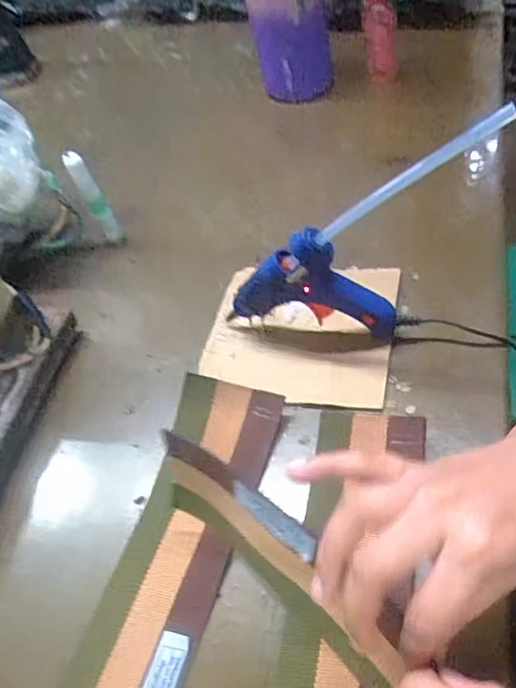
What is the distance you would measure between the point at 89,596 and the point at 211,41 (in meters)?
0.840

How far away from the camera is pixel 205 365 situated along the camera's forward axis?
0.467m

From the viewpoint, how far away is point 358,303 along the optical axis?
0.419 metres

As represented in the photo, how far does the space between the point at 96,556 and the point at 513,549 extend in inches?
11.66

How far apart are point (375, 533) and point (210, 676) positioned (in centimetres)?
17.6

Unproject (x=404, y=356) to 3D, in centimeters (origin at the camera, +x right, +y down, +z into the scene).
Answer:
(12.7, 1.8, 42.1)

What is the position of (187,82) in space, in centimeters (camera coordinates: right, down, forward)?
(-8.4, -38.2, 100.6)

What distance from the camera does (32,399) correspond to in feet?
1.506

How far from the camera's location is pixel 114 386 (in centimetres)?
47.7

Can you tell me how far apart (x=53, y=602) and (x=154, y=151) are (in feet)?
3.013

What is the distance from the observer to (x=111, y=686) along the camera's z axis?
29.7 centimetres

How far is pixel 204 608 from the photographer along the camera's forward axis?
316 millimetres

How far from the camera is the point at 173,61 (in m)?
0.988

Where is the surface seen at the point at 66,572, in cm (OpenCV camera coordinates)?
(-12.8, 16.6, 36.2)

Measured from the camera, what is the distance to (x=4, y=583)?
14.20 inches

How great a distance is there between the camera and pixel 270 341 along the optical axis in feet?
1.517

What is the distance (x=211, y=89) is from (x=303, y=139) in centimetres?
27.6
